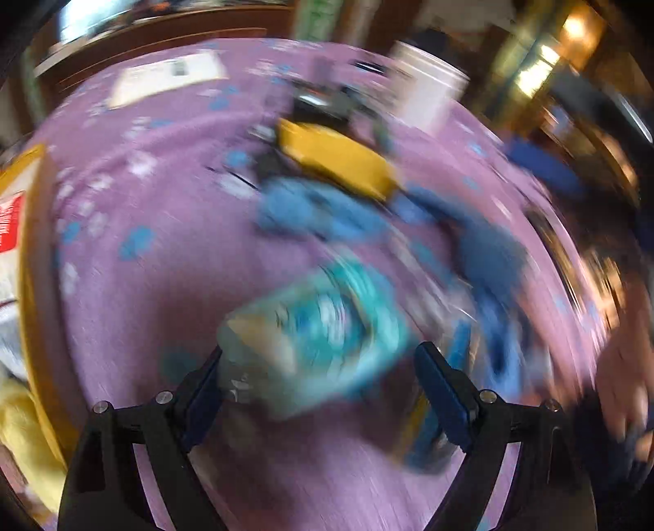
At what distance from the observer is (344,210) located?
0.466 ft

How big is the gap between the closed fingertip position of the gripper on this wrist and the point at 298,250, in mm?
59

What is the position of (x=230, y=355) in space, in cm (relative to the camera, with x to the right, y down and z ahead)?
(-4.1, 3.5, 9.9)

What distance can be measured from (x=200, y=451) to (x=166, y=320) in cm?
7.3

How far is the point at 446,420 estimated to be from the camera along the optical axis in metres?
0.071

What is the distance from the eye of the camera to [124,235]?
13.0cm

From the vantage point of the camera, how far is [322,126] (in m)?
0.159

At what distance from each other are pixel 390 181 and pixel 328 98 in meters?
0.097

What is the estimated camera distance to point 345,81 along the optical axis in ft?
1.067

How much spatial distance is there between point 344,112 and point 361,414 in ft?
0.654

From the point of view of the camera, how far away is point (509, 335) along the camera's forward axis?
0.136 meters

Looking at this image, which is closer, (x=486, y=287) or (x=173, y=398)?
(x=173, y=398)

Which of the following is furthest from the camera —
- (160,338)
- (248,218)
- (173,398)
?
(248,218)

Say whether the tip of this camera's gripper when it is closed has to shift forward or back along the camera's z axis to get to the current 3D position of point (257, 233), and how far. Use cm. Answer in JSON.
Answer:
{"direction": "forward", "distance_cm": 2.5}

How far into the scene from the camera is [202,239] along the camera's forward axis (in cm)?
14.4

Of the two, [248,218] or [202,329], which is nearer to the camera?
[202,329]

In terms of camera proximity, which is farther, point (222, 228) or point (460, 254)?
point (460, 254)

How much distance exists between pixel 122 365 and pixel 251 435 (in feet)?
0.267

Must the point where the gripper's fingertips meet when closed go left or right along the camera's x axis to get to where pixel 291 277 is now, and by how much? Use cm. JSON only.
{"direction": "left", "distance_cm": 2.0}

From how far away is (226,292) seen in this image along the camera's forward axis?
0.438ft

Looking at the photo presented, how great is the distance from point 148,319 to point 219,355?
2.35 inches

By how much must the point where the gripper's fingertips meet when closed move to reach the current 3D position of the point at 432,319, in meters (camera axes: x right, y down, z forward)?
(0.072, -0.005, 0.026)

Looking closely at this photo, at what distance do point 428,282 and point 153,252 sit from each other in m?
0.188

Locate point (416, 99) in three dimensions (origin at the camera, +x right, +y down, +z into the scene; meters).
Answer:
(0.107, -0.206, 0.228)

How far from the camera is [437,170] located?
0.247m

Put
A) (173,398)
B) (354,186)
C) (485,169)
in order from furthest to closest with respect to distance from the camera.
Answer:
(485,169) > (354,186) > (173,398)

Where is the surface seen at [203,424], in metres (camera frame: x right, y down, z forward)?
(-0.042, 0.051, 0.067)
